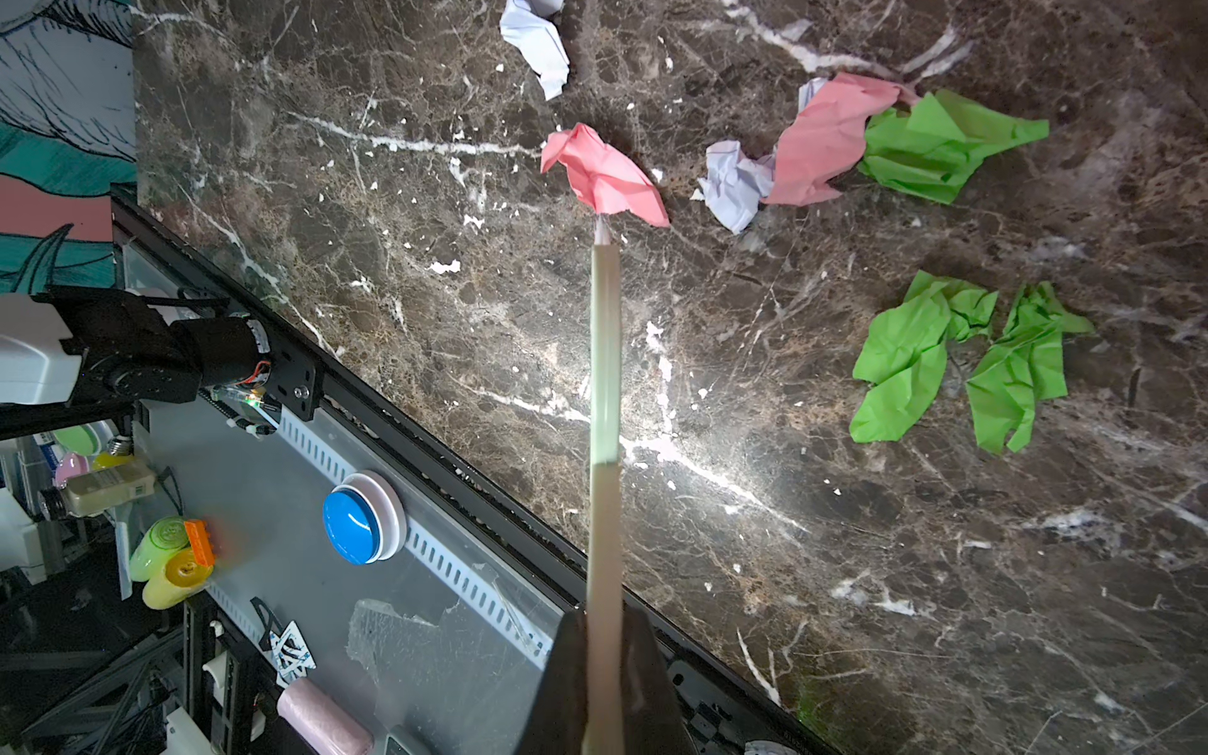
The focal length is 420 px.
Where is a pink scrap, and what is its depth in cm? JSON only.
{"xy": [604, 173], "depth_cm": 25.8}
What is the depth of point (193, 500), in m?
0.616
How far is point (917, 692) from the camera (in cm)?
25.5
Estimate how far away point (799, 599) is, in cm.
27.4
